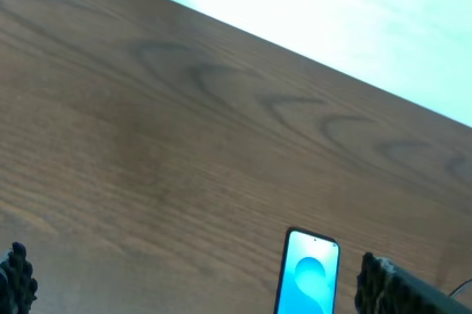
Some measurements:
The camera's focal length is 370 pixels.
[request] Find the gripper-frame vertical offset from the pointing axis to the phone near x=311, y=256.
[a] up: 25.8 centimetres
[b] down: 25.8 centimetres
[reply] [b]
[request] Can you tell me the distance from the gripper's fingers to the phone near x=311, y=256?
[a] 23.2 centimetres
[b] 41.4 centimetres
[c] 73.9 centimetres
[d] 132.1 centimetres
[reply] [b]
